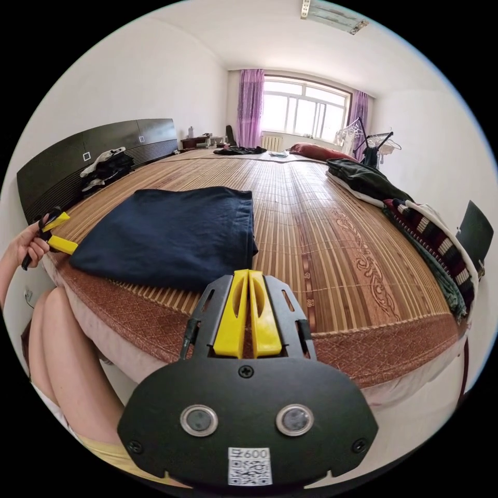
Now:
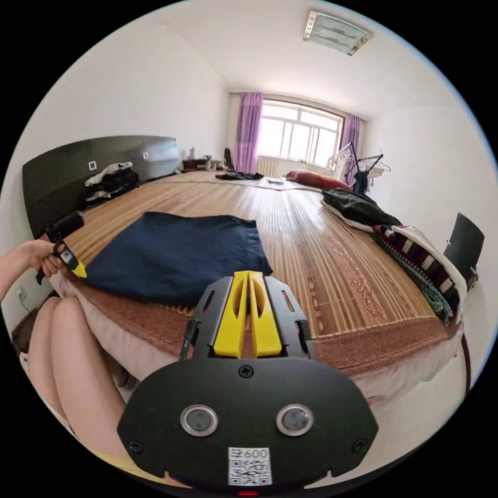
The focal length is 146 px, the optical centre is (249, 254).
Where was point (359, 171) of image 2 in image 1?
[368, 147]
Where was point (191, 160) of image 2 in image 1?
[190, 139]
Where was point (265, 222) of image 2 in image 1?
[260, 193]
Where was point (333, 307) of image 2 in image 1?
[330, 296]
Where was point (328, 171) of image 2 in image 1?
[335, 146]
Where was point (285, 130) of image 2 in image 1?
[289, 105]
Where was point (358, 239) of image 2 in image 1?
[367, 213]
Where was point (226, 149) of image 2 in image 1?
[228, 126]
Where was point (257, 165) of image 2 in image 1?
[260, 140]
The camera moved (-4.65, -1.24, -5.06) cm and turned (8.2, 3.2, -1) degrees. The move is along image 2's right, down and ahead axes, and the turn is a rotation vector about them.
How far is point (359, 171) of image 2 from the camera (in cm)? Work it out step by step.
In image 1: (368, 147)
Lens distortion: too large to triangulate
Estimated depth ≈ 193.7 cm
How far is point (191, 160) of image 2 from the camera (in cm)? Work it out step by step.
In image 1: (190, 139)
Lens distortion: too large to triangulate
Estimated depth ≈ 209.5 cm
